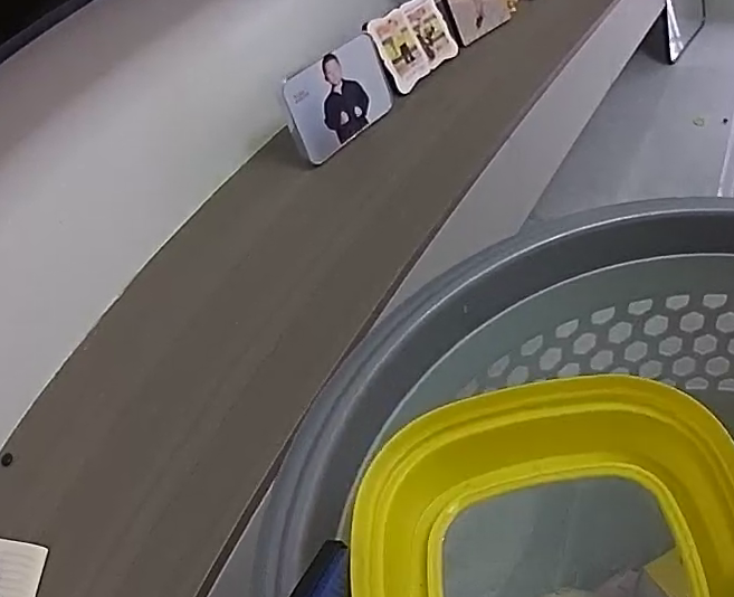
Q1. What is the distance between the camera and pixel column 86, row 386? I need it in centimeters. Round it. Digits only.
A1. 68

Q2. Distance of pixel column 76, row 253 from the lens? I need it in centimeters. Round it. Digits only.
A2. 71

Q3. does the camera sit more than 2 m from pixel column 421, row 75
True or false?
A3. false

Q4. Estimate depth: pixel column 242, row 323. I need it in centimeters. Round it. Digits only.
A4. 69

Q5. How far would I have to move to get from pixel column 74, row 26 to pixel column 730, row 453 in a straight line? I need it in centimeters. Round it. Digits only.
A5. 71

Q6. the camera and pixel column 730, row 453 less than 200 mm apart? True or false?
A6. true

